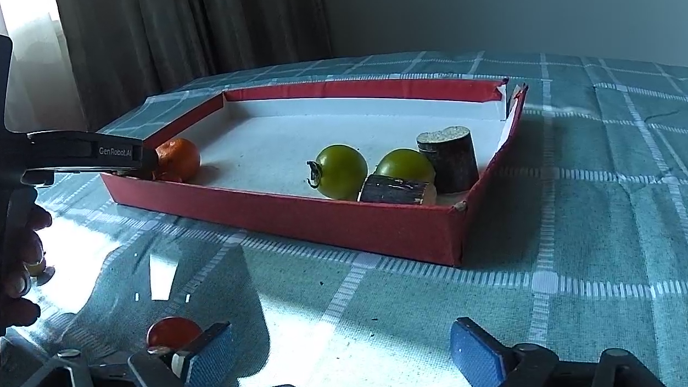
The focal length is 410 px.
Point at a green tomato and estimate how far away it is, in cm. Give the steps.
Location: (404, 163)
Opposite edges: (381, 160), (433, 169)
Apparent size = √((433 - 381)² + (169 - 160)²) = 53 px
Real size ≈ 3.1 cm
Depth = focal length · real size / apparent size = 410 · 3.1 / 53 = 24.0 cm
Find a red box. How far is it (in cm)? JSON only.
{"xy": [264, 129], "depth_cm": 39.8}
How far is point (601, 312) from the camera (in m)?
0.150
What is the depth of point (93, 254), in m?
0.273
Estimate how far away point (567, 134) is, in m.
0.283
